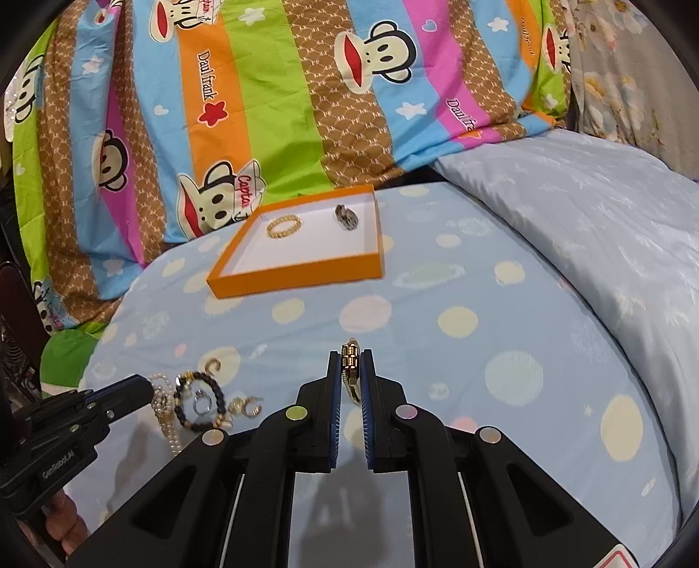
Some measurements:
Q: What's nearer the camera in this picture, pixel (207, 389) or pixel (254, 424)? Use a full sentence.
A: Pixel (207, 389) and pixel (254, 424) differ in depth, and the closer of them is pixel (254, 424).
Q: What's nearer the camera in this picture, pixel (565, 183) or pixel (224, 185)? Use a full sentence.
A: Pixel (565, 183) and pixel (224, 185) differ in depth, and the closer of them is pixel (565, 183).
Q: What's nearer the camera in this picture, pixel (391, 369) or pixel (497, 190)? Use a full sentence.
A: Pixel (391, 369) and pixel (497, 190) differ in depth, and the closer of them is pixel (391, 369).
Q: Work out how far pixel (524, 373) is from the camera's viewpoint. Round it. Tell me briefly.
A: The picture puts pixel (524, 373) at a depth of 7 inches.
Q: How far do you reckon pixel (565, 183) is from pixel (254, 424)? Round it. Tell me briefly.
A: Between pixel (565, 183) and pixel (254, 424), the distance is 20 inches.
